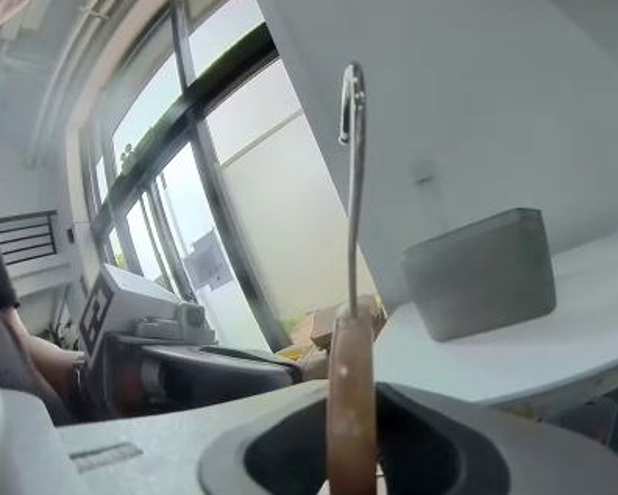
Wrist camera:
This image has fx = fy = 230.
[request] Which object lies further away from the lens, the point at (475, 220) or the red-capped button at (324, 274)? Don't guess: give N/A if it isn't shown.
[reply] N/A
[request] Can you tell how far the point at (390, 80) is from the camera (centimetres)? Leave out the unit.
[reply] 88.8
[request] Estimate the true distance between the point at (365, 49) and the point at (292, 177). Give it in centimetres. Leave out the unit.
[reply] 87.3
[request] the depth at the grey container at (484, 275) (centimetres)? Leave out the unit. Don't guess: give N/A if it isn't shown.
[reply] 41.5
